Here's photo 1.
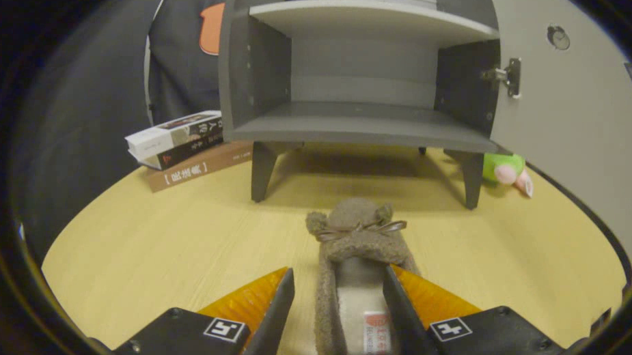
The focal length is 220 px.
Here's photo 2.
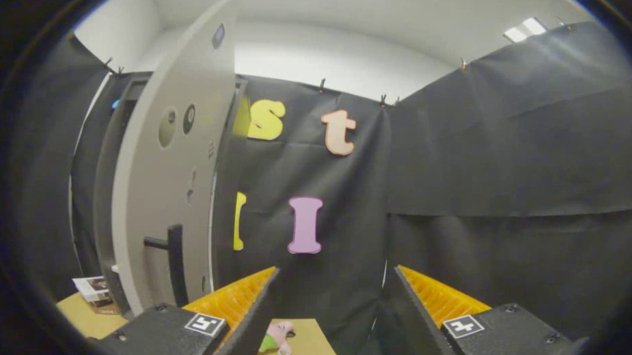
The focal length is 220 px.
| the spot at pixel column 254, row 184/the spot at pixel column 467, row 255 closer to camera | The spot at pixel column 467, row 255 |
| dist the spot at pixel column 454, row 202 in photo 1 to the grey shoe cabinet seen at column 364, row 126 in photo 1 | 21 centimeters |
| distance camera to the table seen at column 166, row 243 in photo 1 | 24 centimeters |
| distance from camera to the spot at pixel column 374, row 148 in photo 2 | 133 centimeters |
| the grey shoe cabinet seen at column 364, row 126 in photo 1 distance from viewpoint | 27 centimeters |
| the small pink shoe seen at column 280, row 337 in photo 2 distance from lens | 61 centimeters |
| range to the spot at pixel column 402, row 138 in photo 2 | 122 centimeters |
